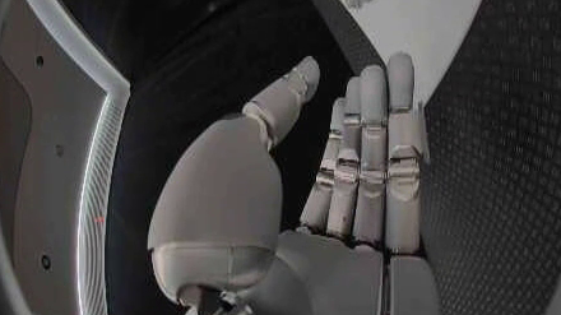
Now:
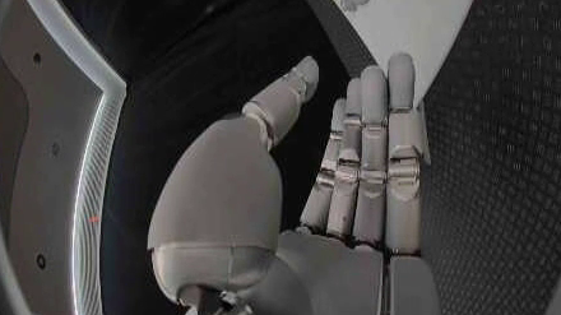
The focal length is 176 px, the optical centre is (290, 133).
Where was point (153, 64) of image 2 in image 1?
[156, 64]
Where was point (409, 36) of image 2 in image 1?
[417, 34]
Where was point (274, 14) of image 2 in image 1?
[277, 12]
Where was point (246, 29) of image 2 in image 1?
[249, 28]
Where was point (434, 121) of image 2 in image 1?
[441, 121]
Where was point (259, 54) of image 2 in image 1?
[262, 52]
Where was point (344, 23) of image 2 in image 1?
[349, 20]
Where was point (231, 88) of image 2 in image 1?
[234, 87]
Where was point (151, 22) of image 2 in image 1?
[153, 22]
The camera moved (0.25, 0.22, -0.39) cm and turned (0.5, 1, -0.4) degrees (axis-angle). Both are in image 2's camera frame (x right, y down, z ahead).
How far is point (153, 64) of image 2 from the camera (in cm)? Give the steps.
In image 1: (156, 64)
Lens distortion: too large to triangulate
Depth by eye ≈ 126.9 cm
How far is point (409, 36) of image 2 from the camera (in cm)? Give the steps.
In image 1: (417, 34)
Lens distortion: too large to triangulate
Depth by eye ≈ 14.5 cm
